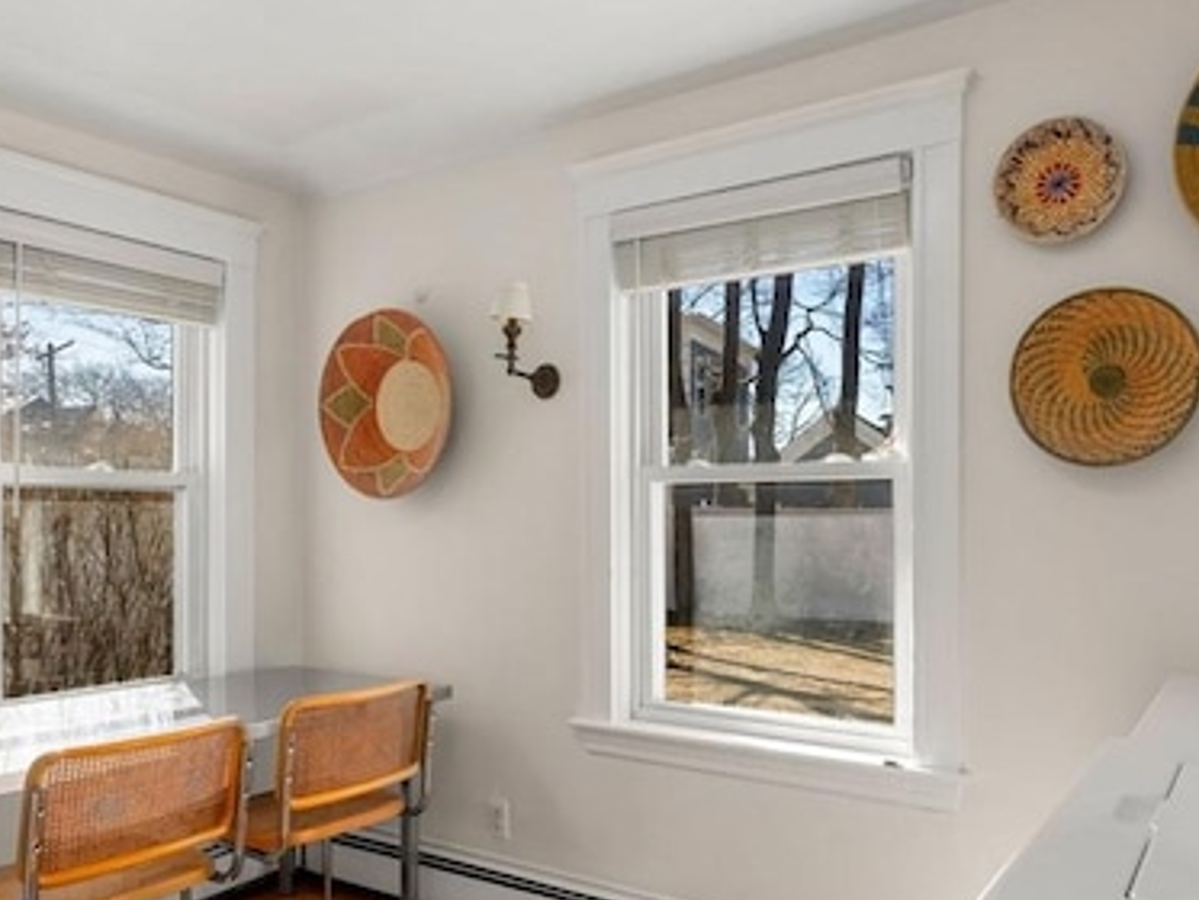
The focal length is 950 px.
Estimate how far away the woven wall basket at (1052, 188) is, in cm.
200.0
